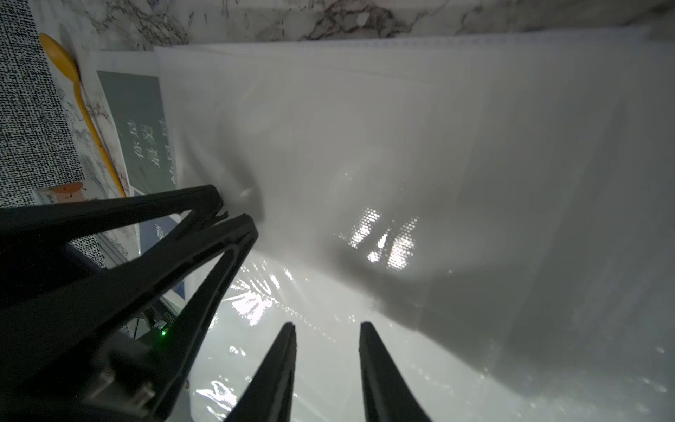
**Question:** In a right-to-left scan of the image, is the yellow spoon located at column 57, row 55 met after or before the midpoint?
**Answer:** After

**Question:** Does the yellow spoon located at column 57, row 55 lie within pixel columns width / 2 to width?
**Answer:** No

